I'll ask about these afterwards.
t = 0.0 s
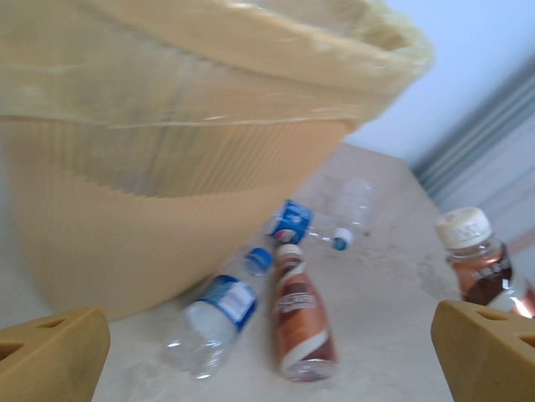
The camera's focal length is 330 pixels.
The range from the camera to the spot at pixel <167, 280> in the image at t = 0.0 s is 27 cm.
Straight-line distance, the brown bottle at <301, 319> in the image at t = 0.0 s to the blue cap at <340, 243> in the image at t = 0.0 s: 17 cm.
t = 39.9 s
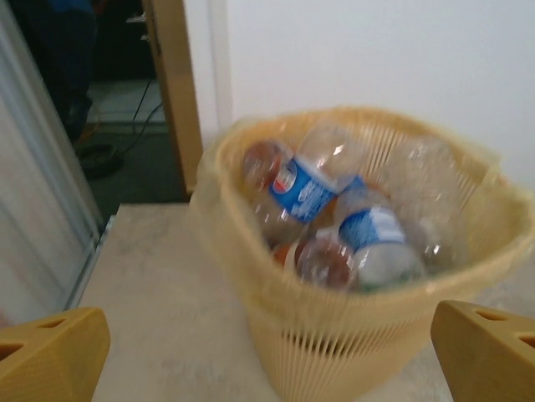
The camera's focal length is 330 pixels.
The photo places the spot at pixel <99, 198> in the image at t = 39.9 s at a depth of 191 cm.
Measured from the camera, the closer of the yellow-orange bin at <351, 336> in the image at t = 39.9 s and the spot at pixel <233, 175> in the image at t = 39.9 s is the yellow-orange bin at <351, 336> in the image at t = 39.9 s.
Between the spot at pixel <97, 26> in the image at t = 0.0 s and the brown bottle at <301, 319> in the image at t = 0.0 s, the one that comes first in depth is the spot at pixel <97, 26> in the image at t = 0.0 s.
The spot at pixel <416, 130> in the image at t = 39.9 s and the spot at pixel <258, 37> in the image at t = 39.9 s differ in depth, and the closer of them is the spot at pixel <416, 130> in the image at t = 39.9 s.
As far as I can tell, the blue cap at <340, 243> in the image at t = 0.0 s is 48 cm from the camera.
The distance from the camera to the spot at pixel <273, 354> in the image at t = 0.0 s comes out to 36 cm.
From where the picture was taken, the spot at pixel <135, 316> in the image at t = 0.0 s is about 32 cm away.
